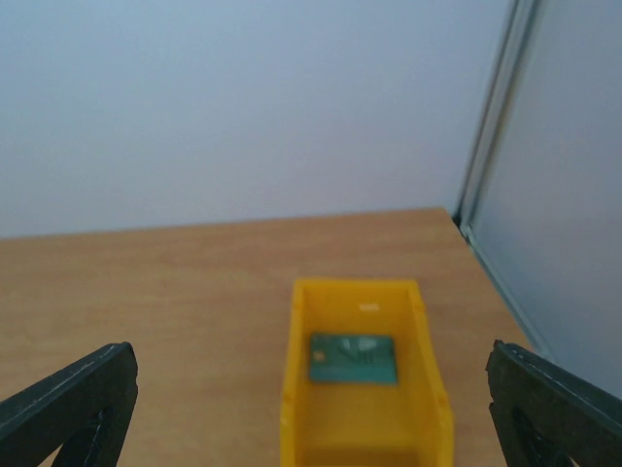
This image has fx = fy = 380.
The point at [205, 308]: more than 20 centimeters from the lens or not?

yes

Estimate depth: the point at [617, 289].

34.1 centimeters

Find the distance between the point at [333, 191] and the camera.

56.9 centimeters

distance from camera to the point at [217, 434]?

33.5 centimeters

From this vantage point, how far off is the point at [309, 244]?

53.6 centimeters

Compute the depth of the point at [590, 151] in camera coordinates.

36.1 centimeters

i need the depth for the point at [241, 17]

41.2 centimeters

